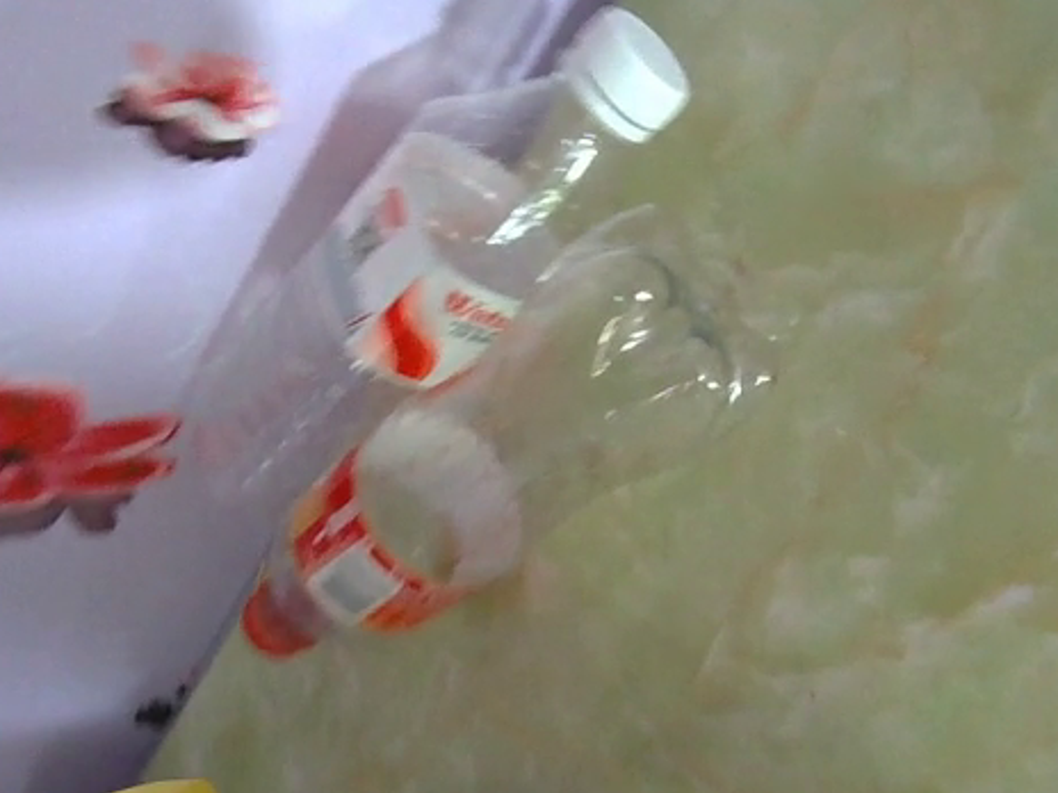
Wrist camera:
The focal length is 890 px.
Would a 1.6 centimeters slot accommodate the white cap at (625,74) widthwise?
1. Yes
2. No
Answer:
2.
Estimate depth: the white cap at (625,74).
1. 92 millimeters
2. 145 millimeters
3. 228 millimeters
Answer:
3.
